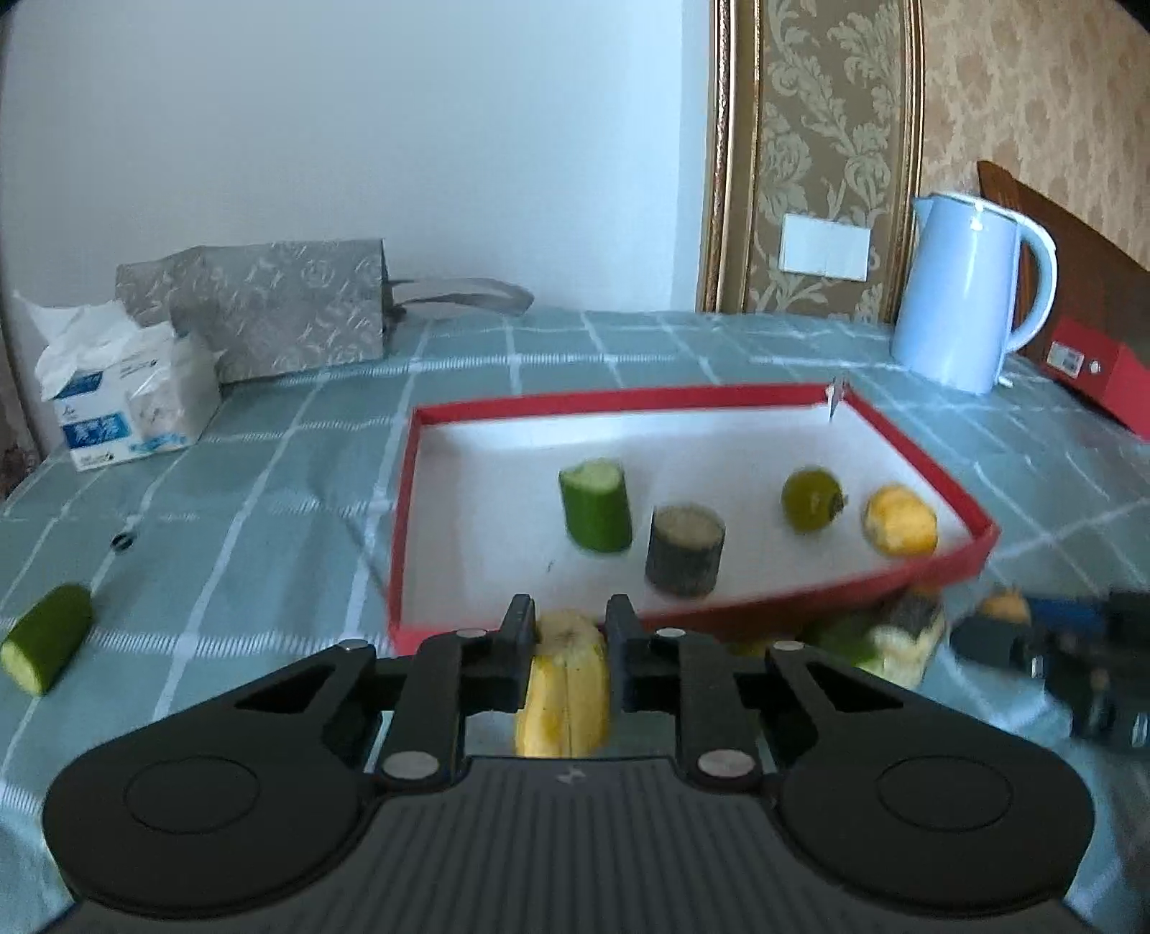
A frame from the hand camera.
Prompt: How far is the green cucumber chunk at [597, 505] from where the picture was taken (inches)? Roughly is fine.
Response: 10 inches.

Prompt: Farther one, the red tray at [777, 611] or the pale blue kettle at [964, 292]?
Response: The pale blue kettle.

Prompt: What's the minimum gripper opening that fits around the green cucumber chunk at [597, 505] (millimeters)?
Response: 32 millimeters.

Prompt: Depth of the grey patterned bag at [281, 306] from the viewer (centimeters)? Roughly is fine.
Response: 43 centimeters.

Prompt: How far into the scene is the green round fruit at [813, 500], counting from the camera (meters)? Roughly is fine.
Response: 0.27 meters.

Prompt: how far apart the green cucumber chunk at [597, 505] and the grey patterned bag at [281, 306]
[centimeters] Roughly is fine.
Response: 38 centimeters.

